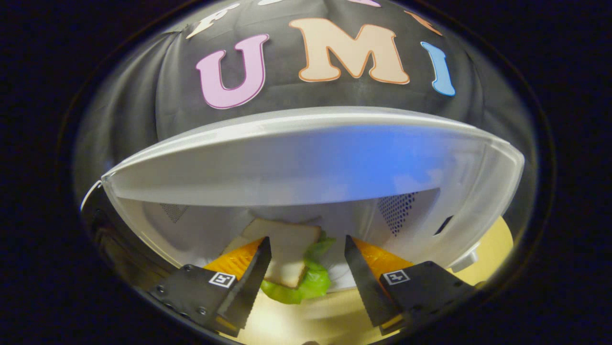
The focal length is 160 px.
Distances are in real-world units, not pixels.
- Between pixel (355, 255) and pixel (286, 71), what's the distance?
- 482mm.
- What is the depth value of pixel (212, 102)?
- 384mm.
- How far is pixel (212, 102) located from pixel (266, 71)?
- 212mm.
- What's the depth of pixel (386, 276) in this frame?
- 63mm.
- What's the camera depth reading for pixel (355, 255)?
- 110mm.
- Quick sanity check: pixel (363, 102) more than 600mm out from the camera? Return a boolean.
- False
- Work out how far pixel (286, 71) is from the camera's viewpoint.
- 334mm.
